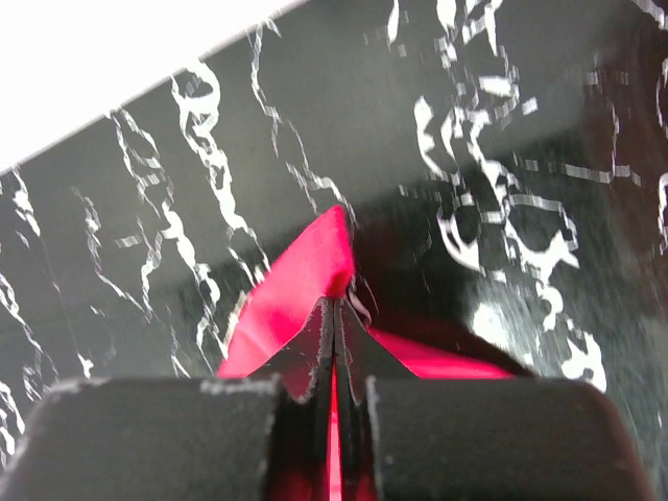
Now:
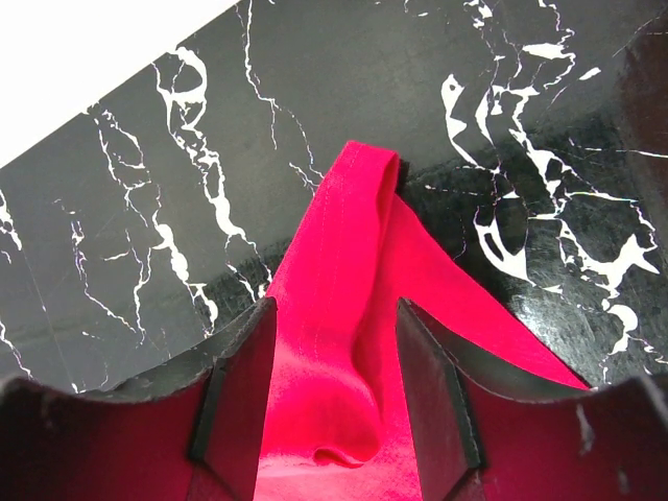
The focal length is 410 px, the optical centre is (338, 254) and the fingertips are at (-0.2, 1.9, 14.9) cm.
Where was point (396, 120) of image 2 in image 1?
[377, 135]
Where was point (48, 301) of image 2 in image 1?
[62, 281]
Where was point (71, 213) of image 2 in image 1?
[89, 203]
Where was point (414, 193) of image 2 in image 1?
[391, 197]
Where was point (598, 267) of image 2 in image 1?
[534, 261]
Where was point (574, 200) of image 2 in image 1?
[517, 209]
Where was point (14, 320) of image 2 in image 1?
[27, 300]
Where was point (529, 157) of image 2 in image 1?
[483, 172]
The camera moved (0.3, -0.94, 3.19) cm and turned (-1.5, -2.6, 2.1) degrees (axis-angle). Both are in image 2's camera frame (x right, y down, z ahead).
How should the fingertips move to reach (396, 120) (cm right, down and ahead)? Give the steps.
Match in image 1: (377, 135)
Lens distortion: small
Corrected for the turn = (377, 135) rotated by (1.5, 2.6, -2.1) degrees = (392, 121)
Shift in x = 392 − 396 = -4 px, too small to triangulate
Estimated depth ≈ 15.5 cm
Right of the camera = (x − centre x) × depth / focal length = (396 − 338) × 15.5 / 410 = 2.2 cm
Down from the camera = (y − centre y) × depth / focal length = (120 − 254) × 15.5 / 410 = -5.1 cm
From the fingertips = (right, down, depth) − fingertips = (2.2, -5.1, 15.5) − (-0.2, 1.9, 14.9) = (2.4, -7.0, 0.6) cm
Between the fingers? no
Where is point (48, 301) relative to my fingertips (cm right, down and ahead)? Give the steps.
Match in image 1: (62, 281)
Lens distortion: small
Corrected for the turn = (62, 281) rotated by (1.5, 2.6, -2.1) degrees = (90, 279)
Shift in x = 90 − 48 = 42 px
Pixels from centre = 90 − 338 = -248 px
Depth = (focal length × move right − pixels from centre × move ahead) / shift = (410 × 0.3 − (-248) × 3.19) / 42 = (123 − (-791.12)) / 42 = 914.12 / 42 = 21.8 cm
Right of the camera ≈ -15.6 cm
Down from the camera ≈ 2.5 cm
From the fingertips = (right, down, depth) − fingertips = (-15.6, 2.5, 21.8) − (-0.2, 1.9, 14.9) = (-15.4, 0.6, 6.9) cm
Between the fingers? no
